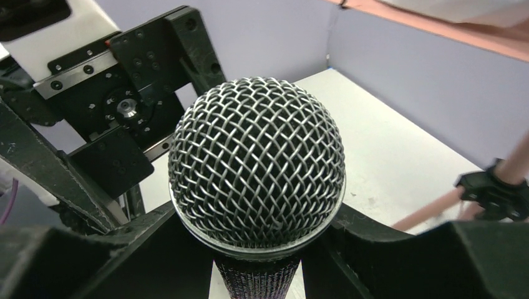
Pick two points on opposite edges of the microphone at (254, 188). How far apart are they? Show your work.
Real size ≈ 5.1 cm
Opposite edges: (170, 188), (344, 188)
Size in the image = 344 - 170 = 174 px
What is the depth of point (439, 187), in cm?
57.1
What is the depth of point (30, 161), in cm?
14.7
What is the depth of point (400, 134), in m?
0.690
